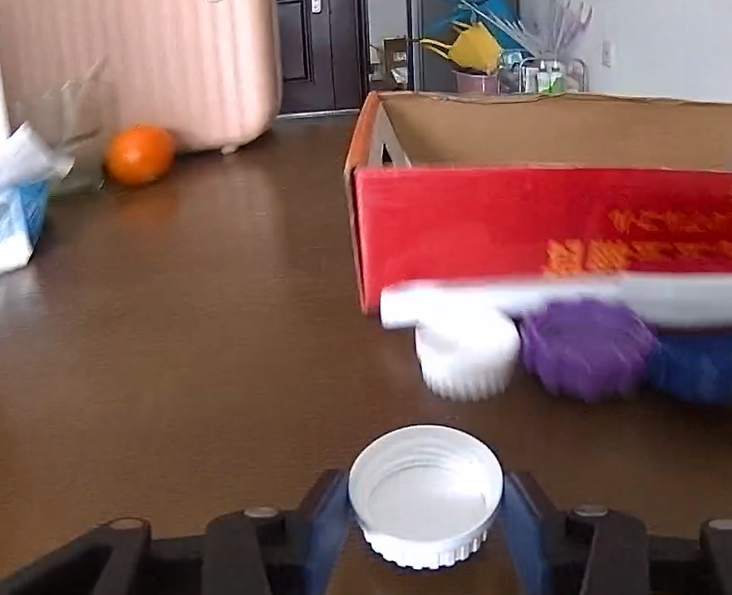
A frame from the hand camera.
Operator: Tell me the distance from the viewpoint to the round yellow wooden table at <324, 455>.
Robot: No round yellow wooden table in view.
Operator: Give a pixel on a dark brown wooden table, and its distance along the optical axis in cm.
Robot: <167, 360>, 26.7 cm
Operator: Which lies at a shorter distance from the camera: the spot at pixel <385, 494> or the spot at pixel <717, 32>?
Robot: The spot at pixel <385, 494>.
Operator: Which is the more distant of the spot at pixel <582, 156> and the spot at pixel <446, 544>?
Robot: The spot at pixel <582, 156>.
